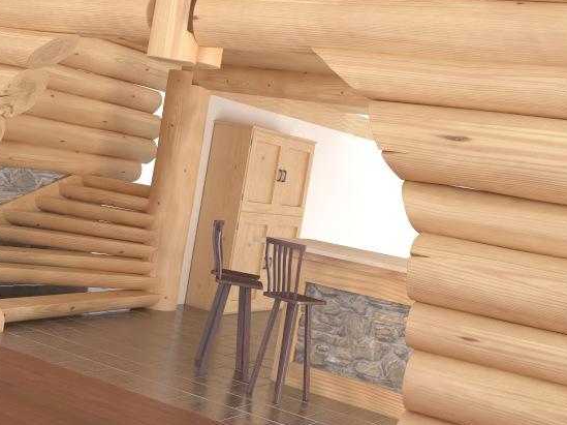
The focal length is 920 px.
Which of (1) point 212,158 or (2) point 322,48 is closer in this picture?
(2) point 322,48

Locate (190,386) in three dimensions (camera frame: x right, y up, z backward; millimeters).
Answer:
(-773, -1437, -7612)

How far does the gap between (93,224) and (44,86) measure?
276 cm

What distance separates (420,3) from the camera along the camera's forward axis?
617 centimetres

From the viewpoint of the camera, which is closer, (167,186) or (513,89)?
(513,89)

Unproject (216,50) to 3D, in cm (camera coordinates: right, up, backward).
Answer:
(-55, 132, -742)

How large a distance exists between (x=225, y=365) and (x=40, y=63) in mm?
3266

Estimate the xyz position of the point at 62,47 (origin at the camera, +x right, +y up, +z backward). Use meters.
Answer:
(-1.92, 1.44, -7.80)

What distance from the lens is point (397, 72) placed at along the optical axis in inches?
244

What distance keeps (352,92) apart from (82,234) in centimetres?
365

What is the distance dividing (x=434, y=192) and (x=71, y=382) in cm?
313

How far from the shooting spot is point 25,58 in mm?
7827

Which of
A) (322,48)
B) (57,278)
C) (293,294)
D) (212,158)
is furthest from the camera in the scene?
(212,158)

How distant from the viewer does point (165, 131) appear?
11037mm

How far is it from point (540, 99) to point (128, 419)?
3452 millimetres

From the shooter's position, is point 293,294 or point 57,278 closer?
point 293,294

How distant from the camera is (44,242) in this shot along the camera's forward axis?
10.4 meters

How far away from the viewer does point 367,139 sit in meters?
16.1

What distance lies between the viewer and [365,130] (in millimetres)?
15986

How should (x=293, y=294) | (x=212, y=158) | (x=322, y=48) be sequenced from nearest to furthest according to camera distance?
1. (x=322, y=48)
2. (x=293, y=294)
3. (x=212, y=158)

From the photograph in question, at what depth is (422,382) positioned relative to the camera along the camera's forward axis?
5.98m

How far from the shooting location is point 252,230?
11960mm

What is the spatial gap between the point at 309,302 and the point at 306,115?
6692 mm
